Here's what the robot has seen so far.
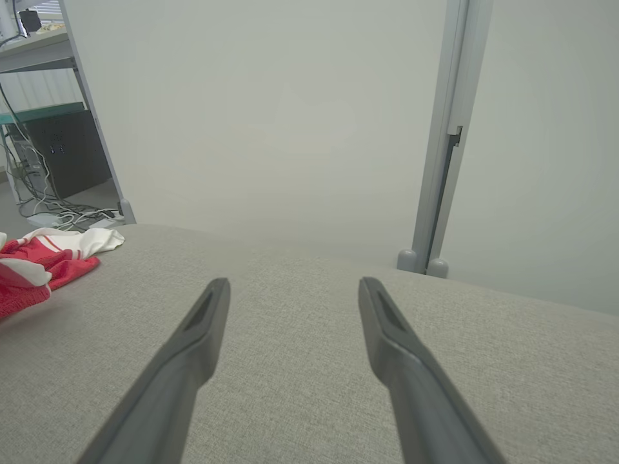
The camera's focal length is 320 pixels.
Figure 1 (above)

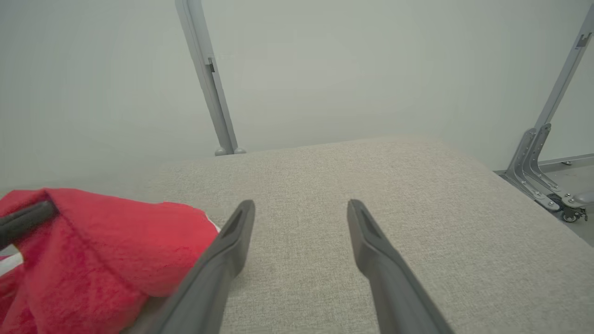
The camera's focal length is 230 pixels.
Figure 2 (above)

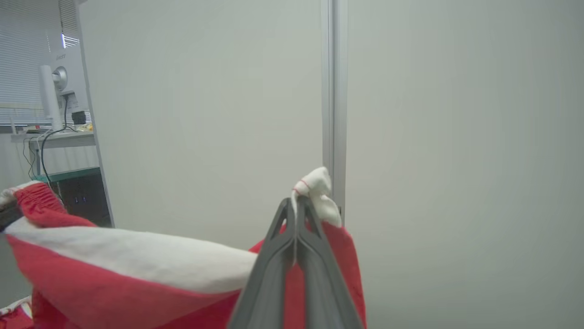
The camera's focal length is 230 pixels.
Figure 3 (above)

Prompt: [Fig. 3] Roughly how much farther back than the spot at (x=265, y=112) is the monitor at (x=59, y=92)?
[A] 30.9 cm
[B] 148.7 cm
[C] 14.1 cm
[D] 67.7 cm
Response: D

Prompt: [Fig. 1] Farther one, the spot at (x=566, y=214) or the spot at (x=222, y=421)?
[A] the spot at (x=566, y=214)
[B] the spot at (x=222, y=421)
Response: A

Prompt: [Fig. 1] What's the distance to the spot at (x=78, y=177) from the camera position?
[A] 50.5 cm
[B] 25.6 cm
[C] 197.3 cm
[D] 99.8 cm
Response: C

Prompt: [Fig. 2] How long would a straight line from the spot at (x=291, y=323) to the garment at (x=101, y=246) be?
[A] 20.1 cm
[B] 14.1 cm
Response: B

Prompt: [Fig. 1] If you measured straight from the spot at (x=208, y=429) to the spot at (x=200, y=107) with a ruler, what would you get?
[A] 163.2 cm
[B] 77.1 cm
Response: B

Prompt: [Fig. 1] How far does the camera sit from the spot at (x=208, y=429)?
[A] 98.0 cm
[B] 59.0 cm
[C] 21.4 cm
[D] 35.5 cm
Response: C

